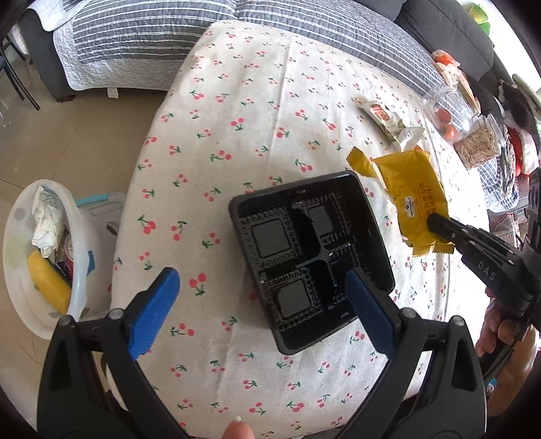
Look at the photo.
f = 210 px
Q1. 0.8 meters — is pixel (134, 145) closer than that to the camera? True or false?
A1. True

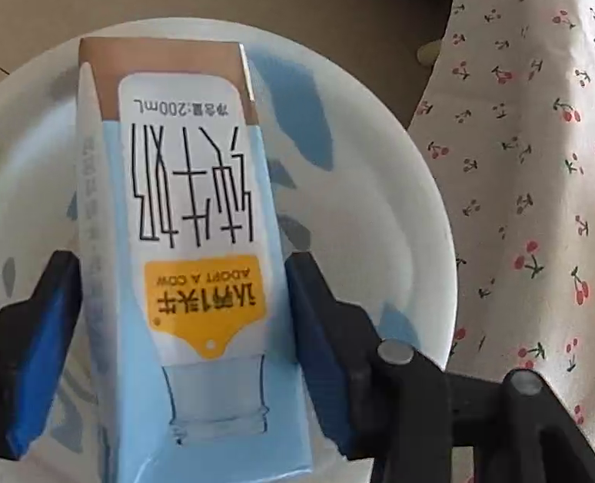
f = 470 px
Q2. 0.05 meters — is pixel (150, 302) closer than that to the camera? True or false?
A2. False

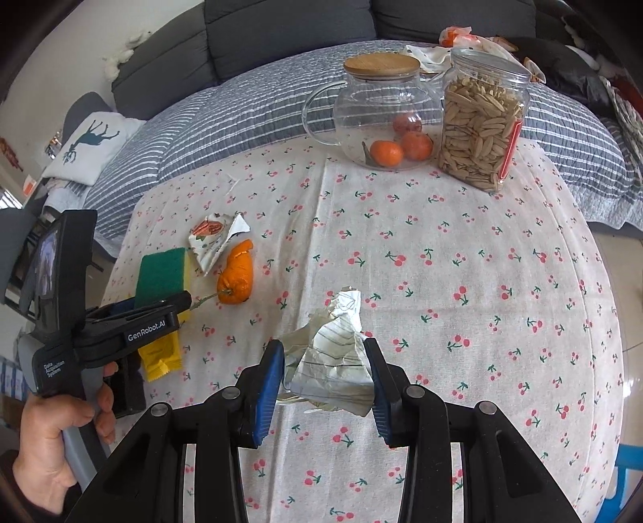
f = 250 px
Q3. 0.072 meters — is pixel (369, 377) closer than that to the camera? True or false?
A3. False

